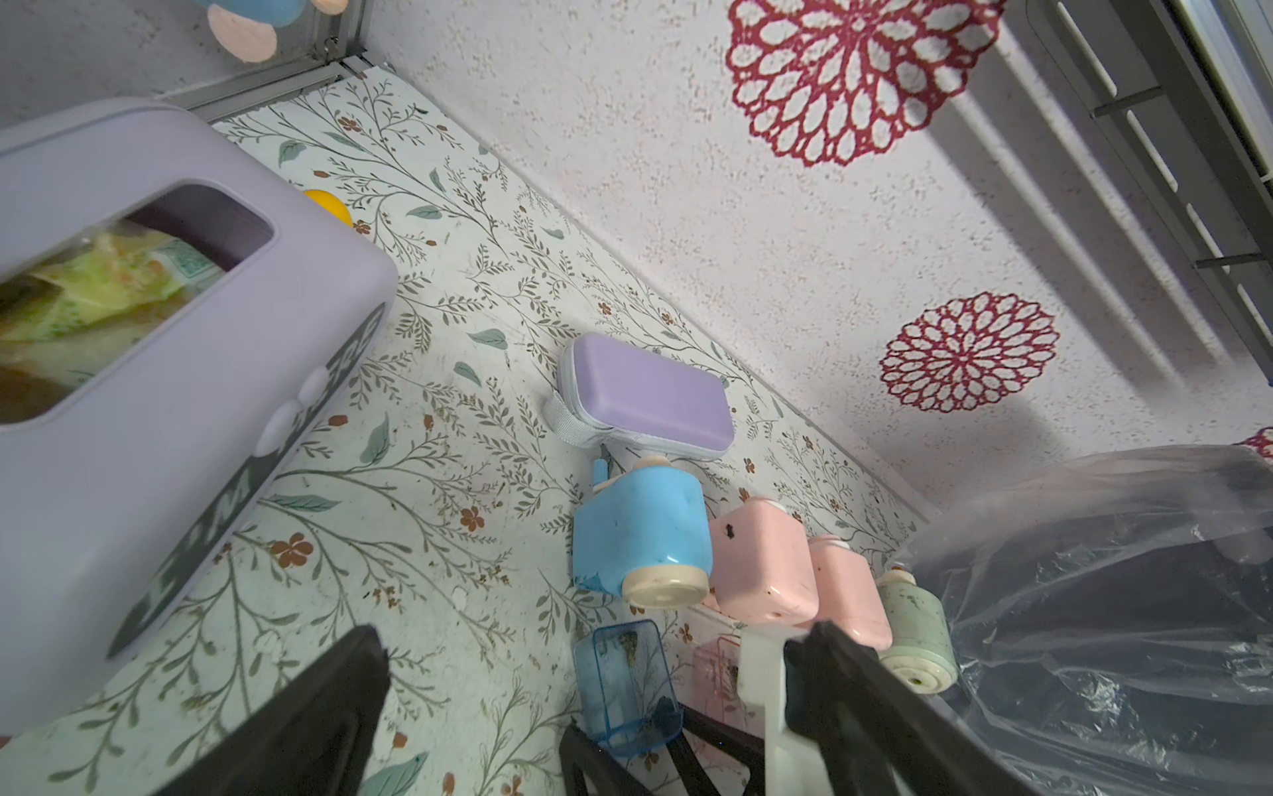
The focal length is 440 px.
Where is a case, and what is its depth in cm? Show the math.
Pixel: (651, 395)
Opposite edges: (629, 447), (662, 356)
Span in pixels = √((662 - 629)² + (447 - 356)²) = 97 px
Real span ≈ 7.6 cm
Depth = focal length · real span / span in pixels = 440 · 7.6 / 97 = 34.5 cm
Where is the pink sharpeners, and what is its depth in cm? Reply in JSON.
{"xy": [762, 565], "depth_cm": 28.2}
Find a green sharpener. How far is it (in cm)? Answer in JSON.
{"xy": [921, 629], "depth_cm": 33.9}
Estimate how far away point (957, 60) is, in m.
0.362
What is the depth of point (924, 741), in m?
0.065
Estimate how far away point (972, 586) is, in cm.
38.7
